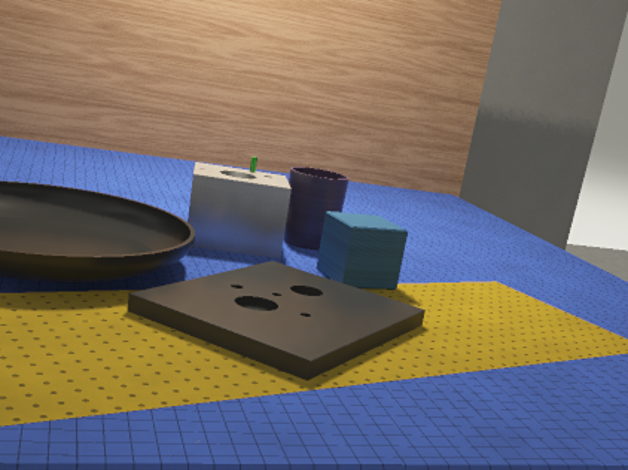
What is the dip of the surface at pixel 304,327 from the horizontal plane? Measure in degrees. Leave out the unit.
0
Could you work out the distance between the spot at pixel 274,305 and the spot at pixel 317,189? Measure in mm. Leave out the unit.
261
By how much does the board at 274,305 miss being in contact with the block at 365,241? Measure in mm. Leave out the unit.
29
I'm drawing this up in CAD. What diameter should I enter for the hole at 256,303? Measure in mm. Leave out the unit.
34
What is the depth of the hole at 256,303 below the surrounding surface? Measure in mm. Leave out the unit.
7
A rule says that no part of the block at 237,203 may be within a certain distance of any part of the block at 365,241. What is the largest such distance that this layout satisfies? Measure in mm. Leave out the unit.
43
